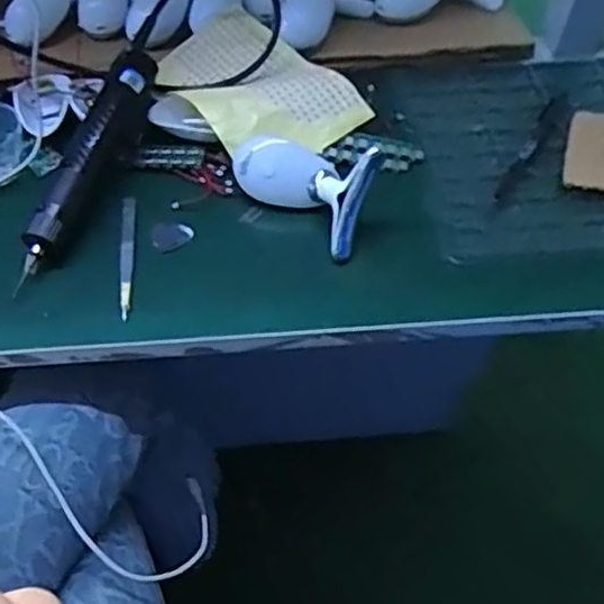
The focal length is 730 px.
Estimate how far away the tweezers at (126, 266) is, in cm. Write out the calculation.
Edge pixels: (129, 196), (124, 321)
True size parallel to the image plane ~ 9.6 cm
Apparent size = sqrt((129 - 124)**2 + (321 - 196)**2) = 125 px
Distance = focal length * true size / apparent size = 730 * 9.6 / 125 = 56.1 cm
